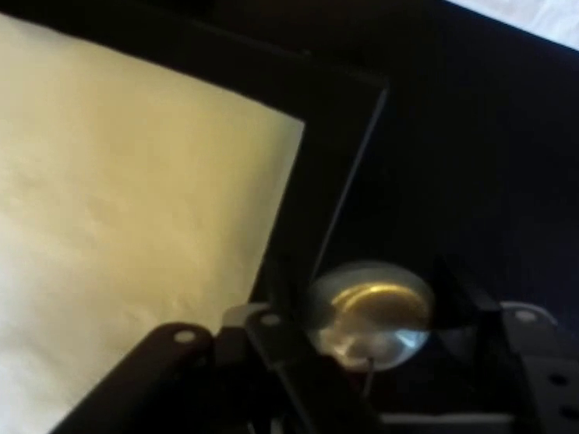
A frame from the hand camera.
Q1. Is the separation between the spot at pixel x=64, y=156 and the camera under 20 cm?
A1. yes

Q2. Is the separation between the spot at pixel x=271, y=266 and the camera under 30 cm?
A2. yes

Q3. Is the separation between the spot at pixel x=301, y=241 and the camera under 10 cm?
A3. no

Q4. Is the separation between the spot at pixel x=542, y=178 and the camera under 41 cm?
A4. yes

